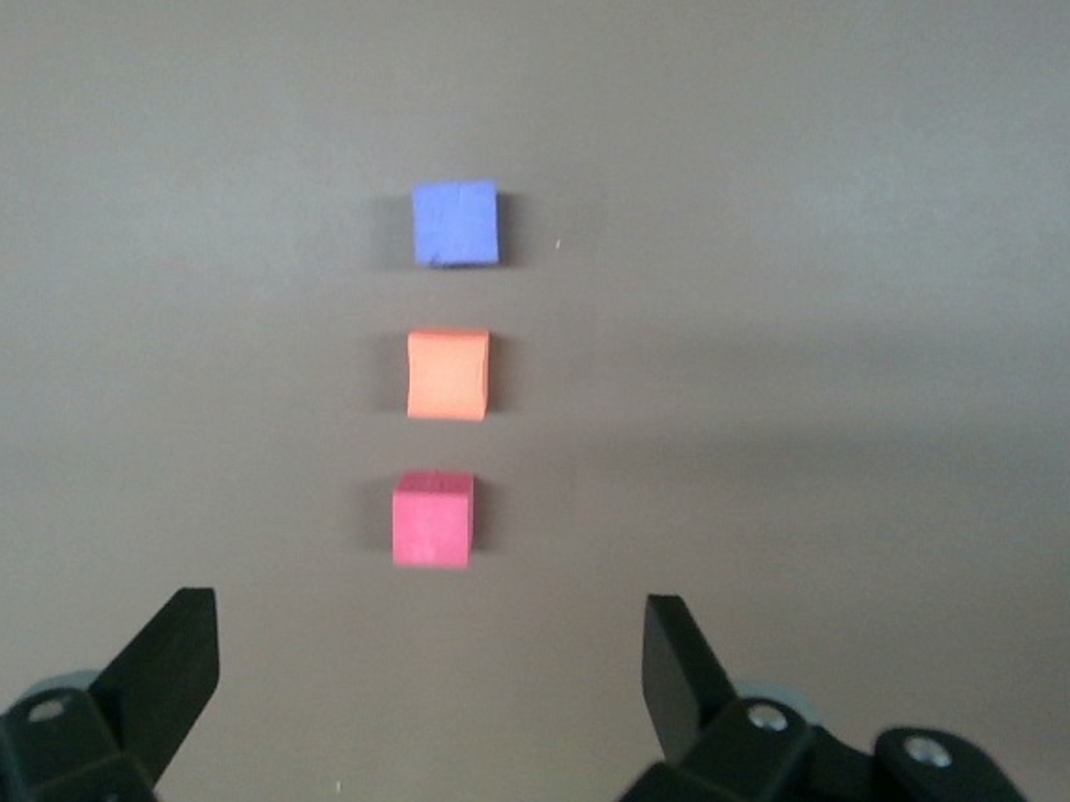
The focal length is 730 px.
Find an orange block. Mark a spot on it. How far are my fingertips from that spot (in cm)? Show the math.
Where the fingertips would meet: at (431, 635), depth ≈ 16.4 cm
Orange block: at (448, 358), depth ≈ 55.7 cm
Ahead = object depth − fingertip depth = 55.7 − 16.4 = 39.3 cm
Right of the fingertips ≈ -1.2 cm
Down from the fingertips ≈ -6.5 cm
Straight-line distance = √(ahead² + right² + down²) = √(39.3² + (-1.2)² + (-6.5)²) = 39.9 cm
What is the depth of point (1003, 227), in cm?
57.3
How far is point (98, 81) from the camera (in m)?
0.596
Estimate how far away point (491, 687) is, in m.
0.643
